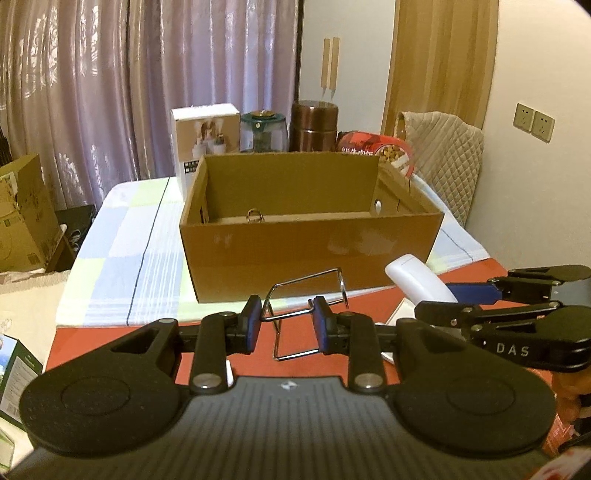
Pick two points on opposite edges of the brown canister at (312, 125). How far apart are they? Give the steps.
True size ≈ 10.4 cm
Opposite edges: (290, 124), (337, 128)
Size in pixels = √((337 − 290)² + (128 − 124)²) = 47 px
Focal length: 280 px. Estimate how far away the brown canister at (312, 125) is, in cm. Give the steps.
Distance from the camera = focal length × true size / size in pixels = 280 × 10.4 / 47 = 62.0 cm
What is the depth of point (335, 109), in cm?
56.4
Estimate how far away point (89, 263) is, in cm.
38.5
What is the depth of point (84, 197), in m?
1.336
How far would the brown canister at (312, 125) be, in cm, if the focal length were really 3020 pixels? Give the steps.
Distance from the camera = focal length × true size / size in pixels = 3020 × 10.4 / 47 = 668.3 cm
